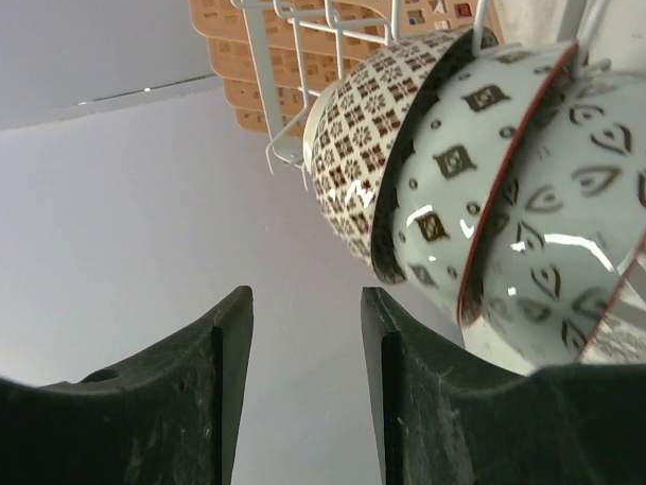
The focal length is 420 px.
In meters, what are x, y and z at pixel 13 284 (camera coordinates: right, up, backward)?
(-0.478, -0.065, -0.641)

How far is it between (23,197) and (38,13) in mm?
305

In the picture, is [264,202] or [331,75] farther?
[264,202]

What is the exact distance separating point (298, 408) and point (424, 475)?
57.9cm

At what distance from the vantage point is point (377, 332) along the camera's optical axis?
0.11 metres

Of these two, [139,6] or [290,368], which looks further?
[290,368]

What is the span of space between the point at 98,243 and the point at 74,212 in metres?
0.07

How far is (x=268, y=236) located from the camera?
0.65 meters

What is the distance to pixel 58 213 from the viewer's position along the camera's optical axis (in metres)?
0.66

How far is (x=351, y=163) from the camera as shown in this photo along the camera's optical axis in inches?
6.00

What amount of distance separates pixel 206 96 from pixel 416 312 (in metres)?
0.48

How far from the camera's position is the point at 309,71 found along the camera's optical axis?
51.6cm

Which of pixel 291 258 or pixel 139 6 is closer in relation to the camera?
pixel 139 6

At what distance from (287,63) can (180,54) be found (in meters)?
0.20

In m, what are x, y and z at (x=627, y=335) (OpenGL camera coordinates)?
(0.195, -0.060, -0.262)

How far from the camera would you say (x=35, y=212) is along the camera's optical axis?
2.160ft

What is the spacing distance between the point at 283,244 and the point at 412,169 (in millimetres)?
518

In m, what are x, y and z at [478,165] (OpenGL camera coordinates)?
(0.046, 0.023, -0.122)

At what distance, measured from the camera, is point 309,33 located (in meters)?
0.43

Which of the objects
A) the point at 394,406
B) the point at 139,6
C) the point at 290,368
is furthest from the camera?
the point at 290,368

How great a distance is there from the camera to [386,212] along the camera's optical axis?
150 mm

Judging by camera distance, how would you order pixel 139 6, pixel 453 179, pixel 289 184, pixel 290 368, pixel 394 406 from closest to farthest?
pixel 394 406 → pixel 453 179 → pixel 139 6 → pixel 290 368 → pixel 289 184

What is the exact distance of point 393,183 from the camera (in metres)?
0.14
